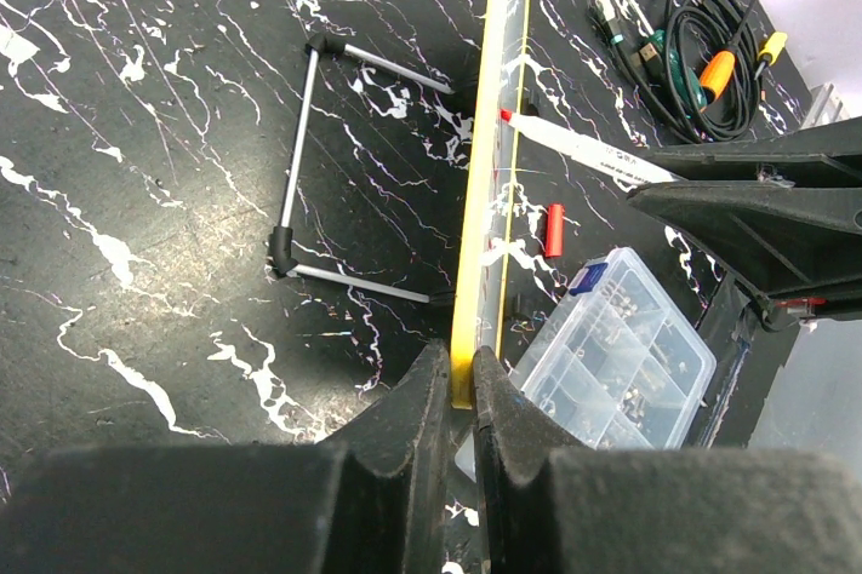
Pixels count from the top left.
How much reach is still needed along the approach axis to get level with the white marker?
8.3 cm
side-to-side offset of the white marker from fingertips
right: 4.9 cm
